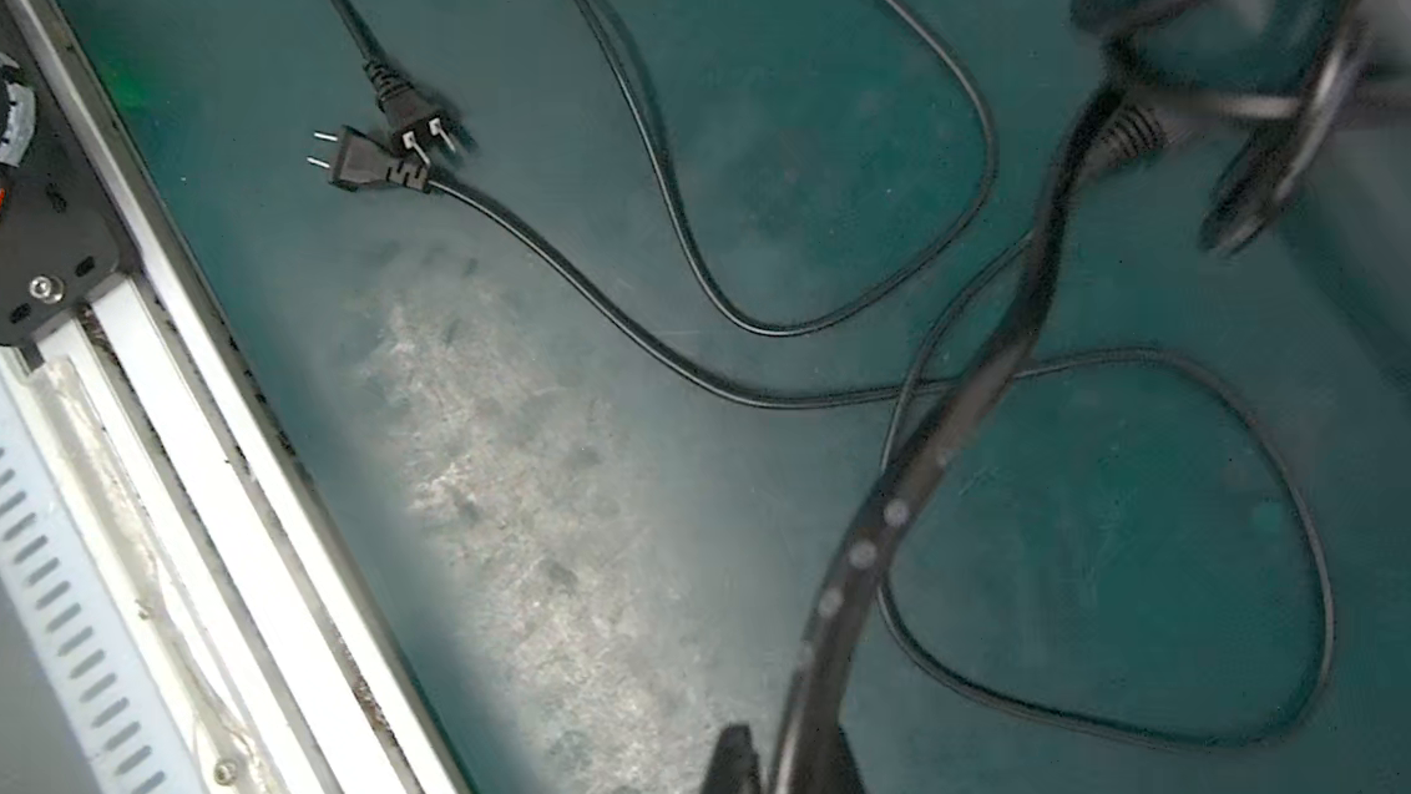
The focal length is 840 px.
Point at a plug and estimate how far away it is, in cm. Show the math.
Position in the image: (360, 165)
Endpoints: (333, 153), (424, 190)
Span in pixels = sqrt((424 - 333)^2 + (190 - 153)^2) = 98 px
Real span ≈ 4.8 cm
Distance from the camera = focal length * real span / span in pixels = 840 * 4.8 / 98 = 41.1 cm
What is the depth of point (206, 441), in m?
0.386
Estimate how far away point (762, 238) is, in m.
0.382
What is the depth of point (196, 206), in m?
0.404
